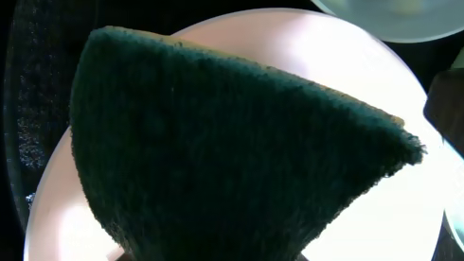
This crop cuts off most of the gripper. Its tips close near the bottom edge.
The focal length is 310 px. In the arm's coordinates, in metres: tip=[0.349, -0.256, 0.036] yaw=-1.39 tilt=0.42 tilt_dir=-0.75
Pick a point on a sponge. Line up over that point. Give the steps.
Sponge: pixel (221, 168)
Spot straight below the gripper: (180, 211)
Offset right in the image ≈ -0.007 m (as if seen from straight overhead; perspective puts the point's pixel right of the landing spot)
Offset up in the image ≈ 0.037 m
Image right, in the arm's axes = (cos(yaw), sin(yaw)) = (cos(-1.39), sin(-1.39)) = (0.180, -0.984)
Image up, in the arm's axes = (-sin(yaw), cos(yaw)) = (0.984, 0.180)
Move = offset right × image right + offset up × image up = -0.007 × (0.180, -0.984) + 0.037 × (0.984, 0.180) = (0.035, 0.014) m
New position = tip + move = (0.349, -0.256) + (0.035, 0.014) = (0.384, -0.242) m
Length of the move = √(0.035² + 0.014²) = 0.038 m
Lined up already (within 0.02 m)? 0.038 ≥ 0.02, so no
